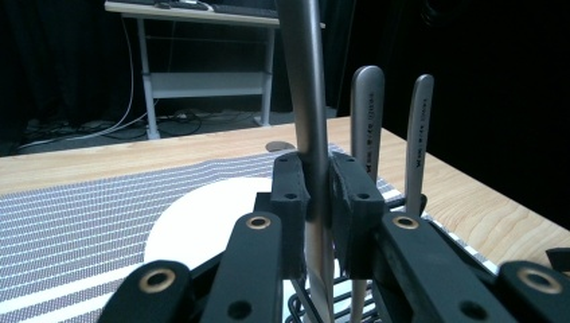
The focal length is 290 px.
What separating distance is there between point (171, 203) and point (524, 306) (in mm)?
334

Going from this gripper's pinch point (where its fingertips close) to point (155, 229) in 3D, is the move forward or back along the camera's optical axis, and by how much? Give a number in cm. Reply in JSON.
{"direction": "forward", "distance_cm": 15.9}

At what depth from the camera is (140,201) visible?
1.088ft

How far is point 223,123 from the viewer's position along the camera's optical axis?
2.022 meters

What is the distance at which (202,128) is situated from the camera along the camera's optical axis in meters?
1.902

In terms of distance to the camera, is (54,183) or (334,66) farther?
(334,66)

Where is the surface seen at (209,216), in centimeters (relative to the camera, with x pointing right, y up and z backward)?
(-8.2, -5.8, -31.4)

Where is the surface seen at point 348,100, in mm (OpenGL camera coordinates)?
(324, 316, -1493)

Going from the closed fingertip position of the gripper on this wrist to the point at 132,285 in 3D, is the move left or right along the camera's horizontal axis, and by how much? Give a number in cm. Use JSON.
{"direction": "left", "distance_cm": 3.8}

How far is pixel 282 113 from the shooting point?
2395 mm

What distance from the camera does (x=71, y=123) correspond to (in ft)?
5.632

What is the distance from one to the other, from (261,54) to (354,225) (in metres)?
2.044

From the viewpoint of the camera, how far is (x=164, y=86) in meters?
1.657

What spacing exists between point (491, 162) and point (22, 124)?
2.186 m

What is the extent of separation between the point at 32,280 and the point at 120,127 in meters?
1.753

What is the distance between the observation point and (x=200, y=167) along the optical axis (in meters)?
0.405

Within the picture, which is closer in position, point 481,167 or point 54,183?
point 54,183

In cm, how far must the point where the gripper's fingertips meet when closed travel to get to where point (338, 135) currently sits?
45.2

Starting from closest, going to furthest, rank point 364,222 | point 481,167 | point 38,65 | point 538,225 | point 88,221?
point 364,222, point 88,221, point 538,225, point 481,167, point 38,65

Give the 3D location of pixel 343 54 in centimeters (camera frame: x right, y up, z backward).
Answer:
(47.8, 88.7, -240.1)

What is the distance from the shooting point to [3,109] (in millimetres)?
1278

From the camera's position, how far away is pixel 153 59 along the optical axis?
172.6 cm

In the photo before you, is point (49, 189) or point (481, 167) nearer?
point (49, 189)

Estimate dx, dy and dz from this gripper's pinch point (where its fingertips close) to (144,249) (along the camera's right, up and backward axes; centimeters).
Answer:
(-14.3, -7.5, -16.2)

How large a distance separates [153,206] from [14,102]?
1.636 metres

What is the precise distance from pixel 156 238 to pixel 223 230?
0.065 metres

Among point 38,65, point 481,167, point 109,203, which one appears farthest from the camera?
point 38,65
